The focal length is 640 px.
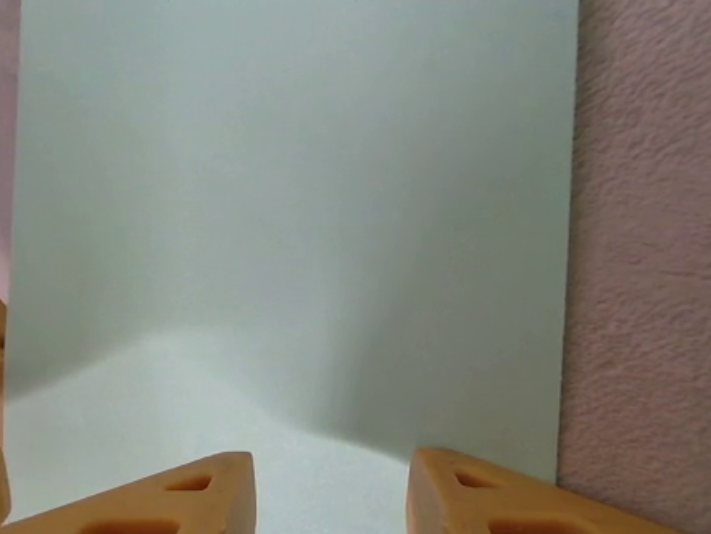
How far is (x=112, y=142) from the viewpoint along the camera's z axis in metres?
0.118

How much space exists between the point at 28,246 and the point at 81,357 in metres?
0.031

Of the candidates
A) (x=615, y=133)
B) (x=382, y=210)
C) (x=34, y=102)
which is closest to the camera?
(x=615, y=133)

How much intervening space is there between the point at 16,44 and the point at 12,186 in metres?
0.040

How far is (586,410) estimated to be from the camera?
7.3 centimetres

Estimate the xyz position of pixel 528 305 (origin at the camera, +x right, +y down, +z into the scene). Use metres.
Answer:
(0.020, 0.004, 0.073)

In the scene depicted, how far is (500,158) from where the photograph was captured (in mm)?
69

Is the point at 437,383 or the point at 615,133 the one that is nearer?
the point at 615,133

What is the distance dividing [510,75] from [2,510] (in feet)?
0.317

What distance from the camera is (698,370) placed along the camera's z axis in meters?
0.064

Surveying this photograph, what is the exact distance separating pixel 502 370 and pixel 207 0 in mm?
65

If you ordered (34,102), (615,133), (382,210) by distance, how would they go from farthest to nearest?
(34,102), (382,210), (615,133)

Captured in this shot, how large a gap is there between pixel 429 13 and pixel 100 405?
0.398ft

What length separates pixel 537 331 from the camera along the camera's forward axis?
0.074m

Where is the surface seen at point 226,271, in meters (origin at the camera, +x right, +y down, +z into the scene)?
(-0.022, 0.001, 0.106)

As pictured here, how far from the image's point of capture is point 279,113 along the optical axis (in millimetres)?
87

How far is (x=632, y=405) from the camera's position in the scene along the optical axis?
6.9 cm

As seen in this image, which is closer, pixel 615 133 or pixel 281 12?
pixel 615 133

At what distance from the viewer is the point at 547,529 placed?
0.074m

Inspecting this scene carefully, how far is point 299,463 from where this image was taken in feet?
0.361

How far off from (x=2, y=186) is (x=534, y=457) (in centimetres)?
14.8

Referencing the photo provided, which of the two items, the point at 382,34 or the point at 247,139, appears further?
the point at 247,139

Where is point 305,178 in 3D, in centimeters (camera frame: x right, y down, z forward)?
(-0.7, -1.2, 8.8)
